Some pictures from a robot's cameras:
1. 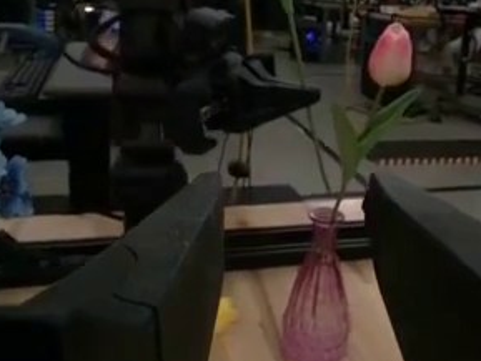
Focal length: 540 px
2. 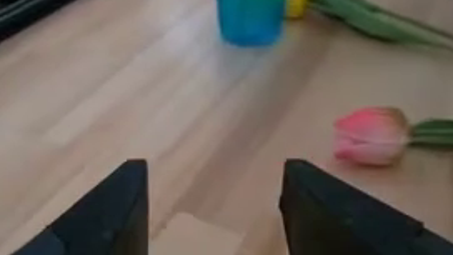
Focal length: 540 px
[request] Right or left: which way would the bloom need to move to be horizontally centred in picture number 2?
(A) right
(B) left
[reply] (B)
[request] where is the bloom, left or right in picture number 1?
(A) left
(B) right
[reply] (B)
